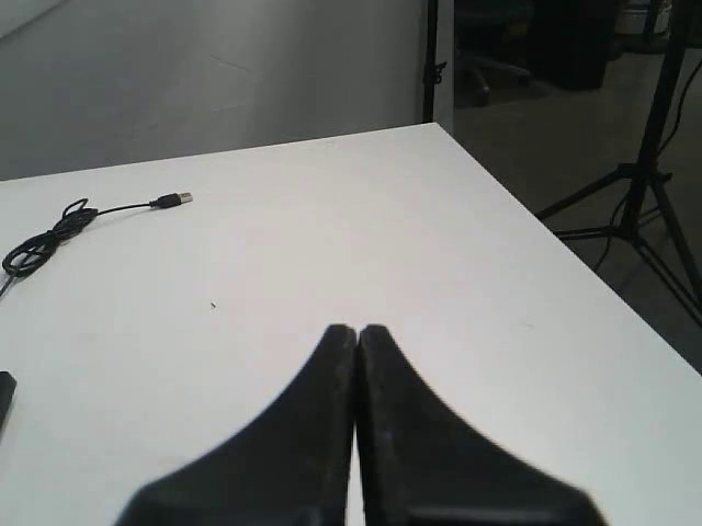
Question: Guess how far pixel (467, 75) is from the lens.
Answer: 109.6 in.

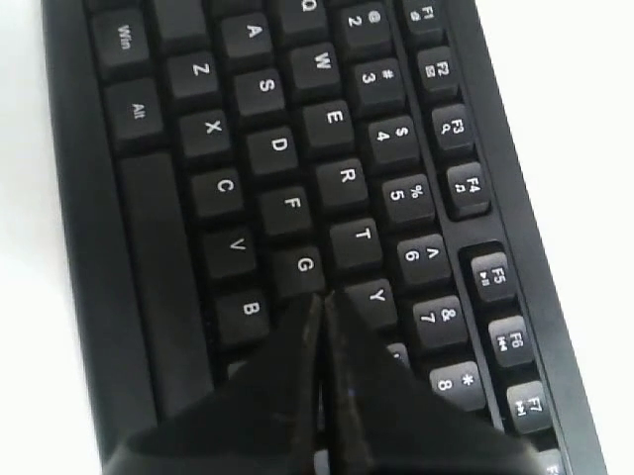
Question: Guess how far the keyboard near (278, 148) is from the lens.
Answer: 5.9 in.

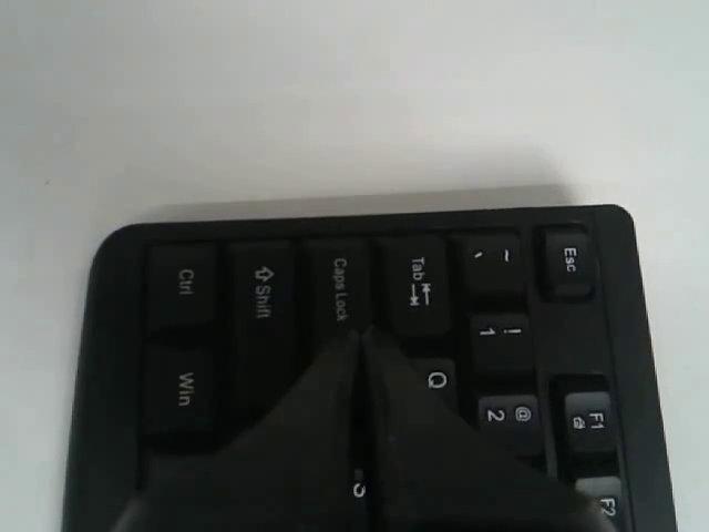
Question: Guess how far pixel (483, 237) is from the lens.
Answer: 5.4 in.

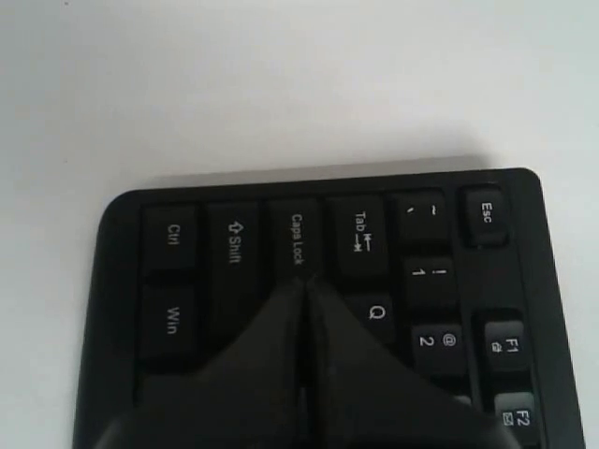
Question: Guess how far the keyboard near (170, 323) is from the lens.
Answer: 5.2 in.

